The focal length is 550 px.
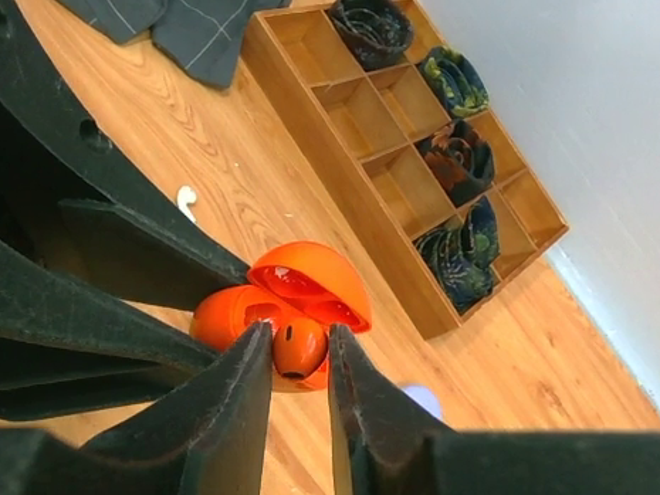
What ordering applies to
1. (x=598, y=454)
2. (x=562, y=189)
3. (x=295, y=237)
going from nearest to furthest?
(x=598, y=454) < (x=295, y=237) < (x=562, y=189)

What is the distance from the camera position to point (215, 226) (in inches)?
17.91

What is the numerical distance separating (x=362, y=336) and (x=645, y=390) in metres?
0.440

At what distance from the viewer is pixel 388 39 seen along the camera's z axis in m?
0.601

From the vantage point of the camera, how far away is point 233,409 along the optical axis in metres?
0.095

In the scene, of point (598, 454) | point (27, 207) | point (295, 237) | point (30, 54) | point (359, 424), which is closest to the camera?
point (598, 454)

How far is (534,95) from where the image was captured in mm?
652

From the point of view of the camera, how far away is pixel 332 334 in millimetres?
140

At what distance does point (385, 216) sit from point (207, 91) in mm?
200

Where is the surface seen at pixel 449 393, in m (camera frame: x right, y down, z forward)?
(0.112, 0.138, 0.516)

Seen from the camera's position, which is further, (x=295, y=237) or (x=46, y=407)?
(x=295, y=237)

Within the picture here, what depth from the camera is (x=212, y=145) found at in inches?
19.21

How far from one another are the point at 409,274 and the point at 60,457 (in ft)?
1.570

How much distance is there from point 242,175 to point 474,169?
0.254 m

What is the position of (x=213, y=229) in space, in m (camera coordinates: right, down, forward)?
(-0.096, -0.015, 0.453)

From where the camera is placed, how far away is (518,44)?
63.8 centimetres

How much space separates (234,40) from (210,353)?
0.451 metres

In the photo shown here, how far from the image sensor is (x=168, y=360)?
0.458 ft

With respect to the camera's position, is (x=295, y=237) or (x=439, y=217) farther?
(x=439, y=217)

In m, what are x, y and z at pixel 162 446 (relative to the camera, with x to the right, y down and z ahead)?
(-0.022, 0.026, 0.072)

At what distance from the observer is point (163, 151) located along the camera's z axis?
459 mm

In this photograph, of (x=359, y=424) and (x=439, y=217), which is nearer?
(x=359, y=424)

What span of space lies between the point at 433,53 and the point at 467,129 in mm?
105
